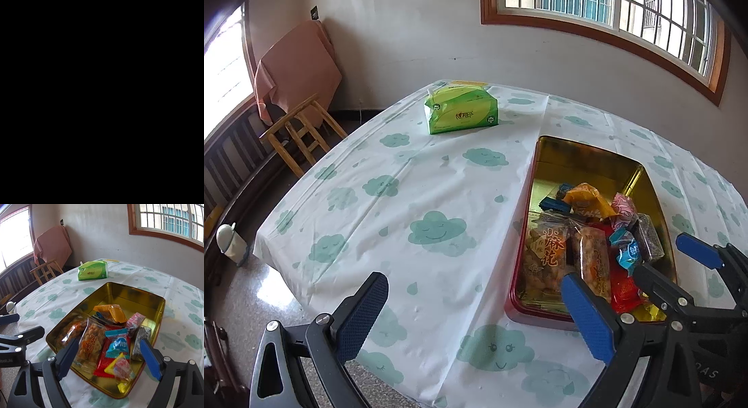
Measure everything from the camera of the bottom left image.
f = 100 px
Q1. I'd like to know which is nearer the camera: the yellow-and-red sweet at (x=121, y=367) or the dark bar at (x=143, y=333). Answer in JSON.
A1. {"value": "yellow-and-red sweet"}

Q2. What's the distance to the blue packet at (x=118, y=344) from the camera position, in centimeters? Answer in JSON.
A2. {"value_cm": 14.4}

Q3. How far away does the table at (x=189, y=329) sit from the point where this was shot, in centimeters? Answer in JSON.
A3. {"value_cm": 17.4}

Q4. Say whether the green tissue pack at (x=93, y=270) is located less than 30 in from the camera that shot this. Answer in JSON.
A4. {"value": true}

